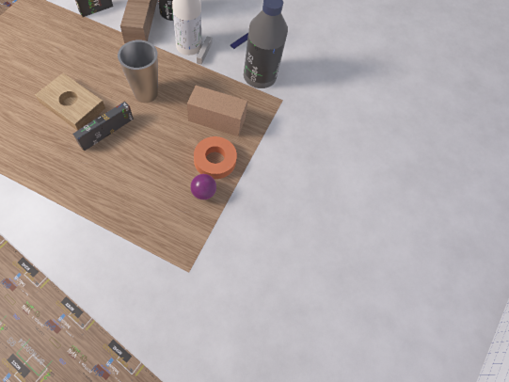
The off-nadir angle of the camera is 26°.
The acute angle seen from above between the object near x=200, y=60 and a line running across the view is 73°.
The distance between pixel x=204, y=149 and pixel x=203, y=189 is 8.1 cm.
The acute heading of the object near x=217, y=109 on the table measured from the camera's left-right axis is 17°.
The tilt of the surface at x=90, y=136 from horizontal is 89°.
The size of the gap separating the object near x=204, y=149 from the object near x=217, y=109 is 2.3 cm.
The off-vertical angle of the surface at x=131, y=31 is 2°.
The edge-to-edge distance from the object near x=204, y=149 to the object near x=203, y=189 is 0.6 cm.
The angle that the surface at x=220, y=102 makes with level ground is 0°.
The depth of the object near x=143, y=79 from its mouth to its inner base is 8.7 cm.
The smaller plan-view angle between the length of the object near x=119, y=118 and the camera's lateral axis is 44°.
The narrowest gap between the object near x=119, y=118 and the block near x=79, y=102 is 2.5 cm.
